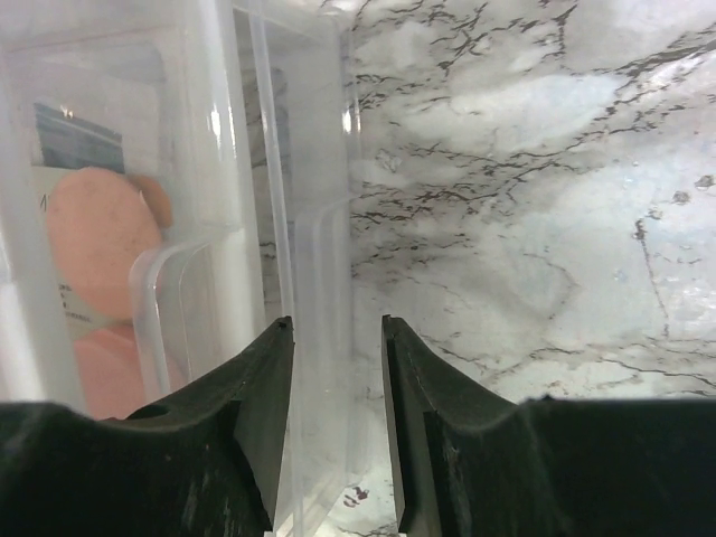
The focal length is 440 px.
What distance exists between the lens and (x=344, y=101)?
0.190 meters

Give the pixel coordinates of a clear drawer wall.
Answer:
(319,257)

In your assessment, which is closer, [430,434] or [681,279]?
[430,434]

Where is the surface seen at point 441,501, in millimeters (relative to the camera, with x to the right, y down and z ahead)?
(11, 32, 61)

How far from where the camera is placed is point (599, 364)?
0.560 ft

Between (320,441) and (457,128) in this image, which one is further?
(320,441)

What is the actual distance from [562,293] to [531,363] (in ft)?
0.108

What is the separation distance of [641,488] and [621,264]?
0.150 meters

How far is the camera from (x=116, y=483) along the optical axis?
4.4cm

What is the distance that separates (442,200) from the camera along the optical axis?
182 millimetres

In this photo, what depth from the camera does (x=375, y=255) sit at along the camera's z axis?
203mm

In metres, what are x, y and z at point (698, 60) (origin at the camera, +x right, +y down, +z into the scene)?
(0.105, -0.065, 0.134)

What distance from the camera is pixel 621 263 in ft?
0.519

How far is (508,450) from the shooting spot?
0.039 meters

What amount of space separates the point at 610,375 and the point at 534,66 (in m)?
0.120

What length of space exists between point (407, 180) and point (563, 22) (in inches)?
3.06

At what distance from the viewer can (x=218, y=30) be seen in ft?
0.404

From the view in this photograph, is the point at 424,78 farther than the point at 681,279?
Yes
